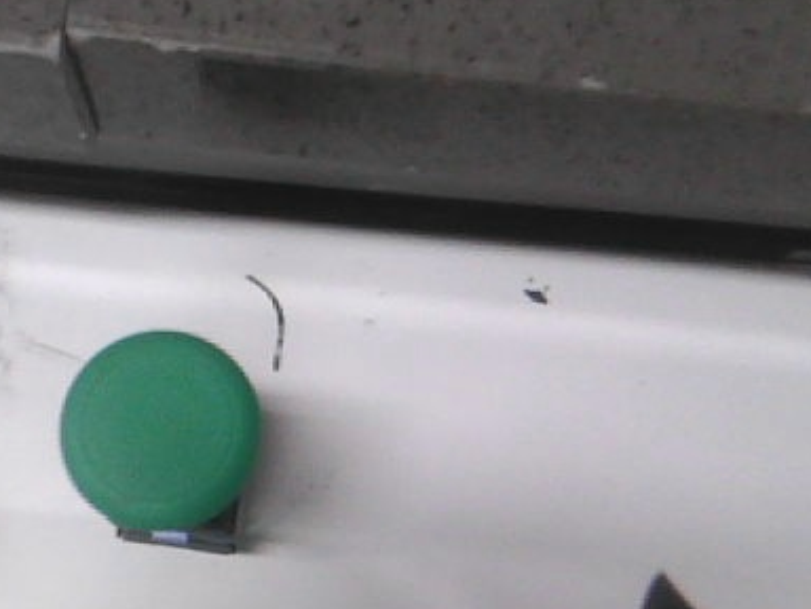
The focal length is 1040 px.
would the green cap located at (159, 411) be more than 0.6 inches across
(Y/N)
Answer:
Y
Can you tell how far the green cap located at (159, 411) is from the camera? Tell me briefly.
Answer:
7.7 inches or so.
